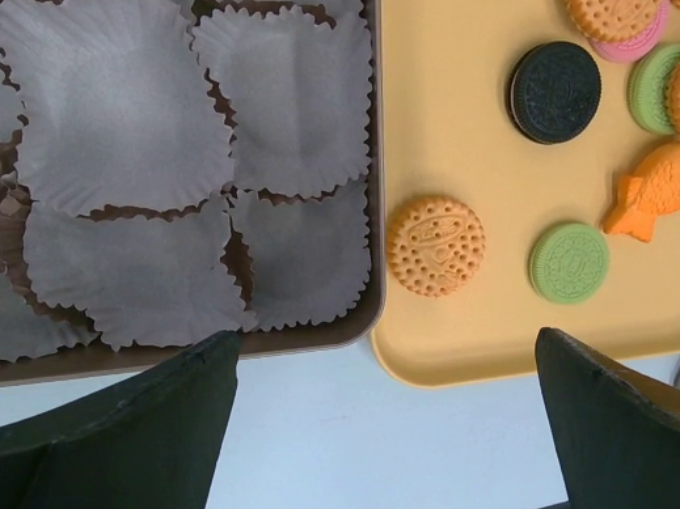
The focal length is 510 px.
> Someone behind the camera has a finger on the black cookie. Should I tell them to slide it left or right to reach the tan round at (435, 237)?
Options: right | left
left
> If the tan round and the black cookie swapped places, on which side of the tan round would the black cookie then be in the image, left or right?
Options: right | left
left
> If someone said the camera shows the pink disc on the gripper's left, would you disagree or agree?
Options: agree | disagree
disagree
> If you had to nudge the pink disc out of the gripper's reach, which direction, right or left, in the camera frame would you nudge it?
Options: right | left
right
